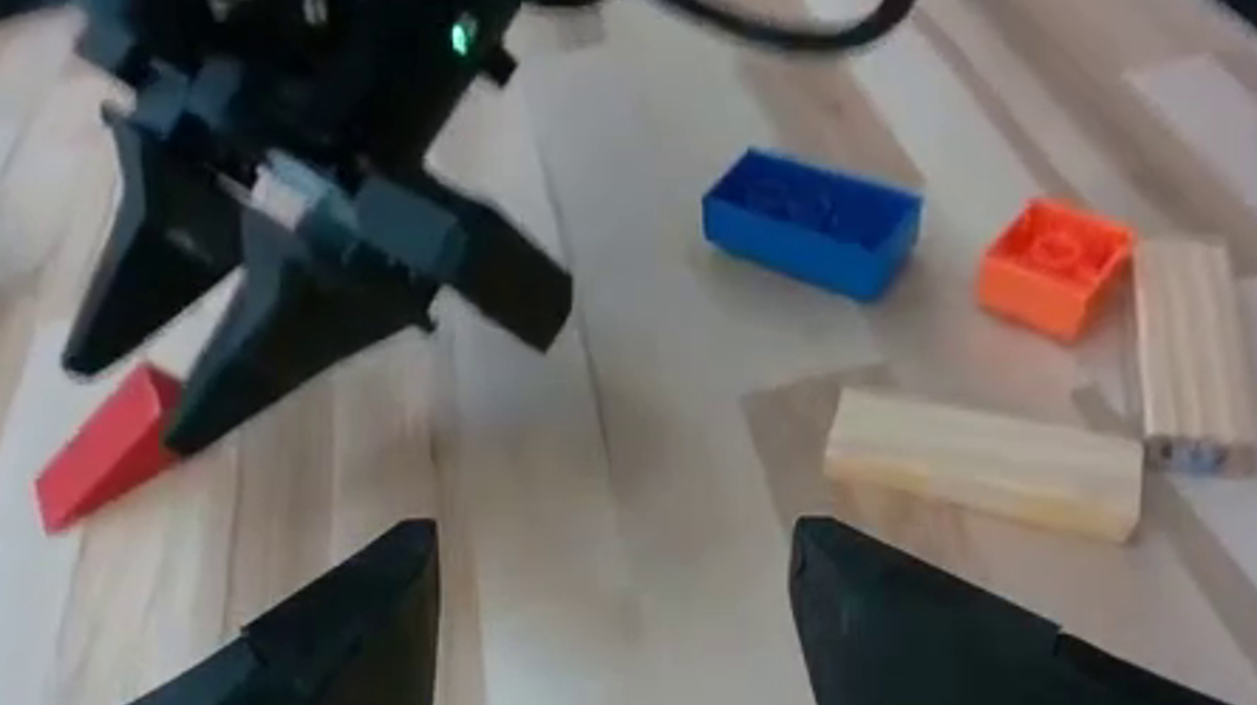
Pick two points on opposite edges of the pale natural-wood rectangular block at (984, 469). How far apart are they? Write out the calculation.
True size ≈ 2.6 cm
Opposite edges: (977, 508), (996, 414)
Size in pixels = sqrt((996 - 977)^2 + (508 - 414)^2) = 96 px
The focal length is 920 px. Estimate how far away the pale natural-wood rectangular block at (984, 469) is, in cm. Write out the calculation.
Distance = focal length * true size / size in pixels = 920 * 2.6 / 96 = 24.9 cm
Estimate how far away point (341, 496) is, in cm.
29.1
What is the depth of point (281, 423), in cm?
31.7
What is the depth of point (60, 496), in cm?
30.8
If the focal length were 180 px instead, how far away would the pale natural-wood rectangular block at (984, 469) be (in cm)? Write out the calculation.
Distance = focal length * true size / size in pixels = 180 * 2.6 / 96 = 4.9 cm
